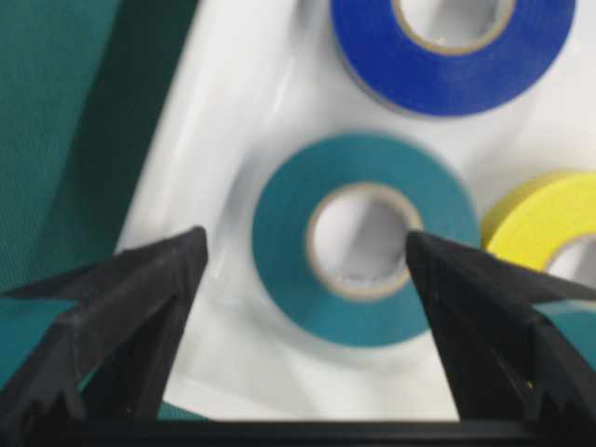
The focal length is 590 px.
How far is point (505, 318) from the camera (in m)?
0.099
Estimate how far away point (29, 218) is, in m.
0.210
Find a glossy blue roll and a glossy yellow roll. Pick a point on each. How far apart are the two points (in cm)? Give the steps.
Glossy blue roll: pixel (452, 60), depth ≈ 17.9 cm
Glossy yellow roll: pixel (541, 219), depth ≈ 18.2 cm
Difference in the image plane ≈ 5.6 cm
Depth difference = 18.2 − 17.9 = 0.3 cm
Total distance = √(difference in the image plane² + depth difference²) = √(5.6² + 0.3²) = 5.6 cm
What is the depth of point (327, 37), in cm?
19.7
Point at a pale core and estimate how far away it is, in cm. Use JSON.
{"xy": [364, 241], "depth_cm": 20.4}
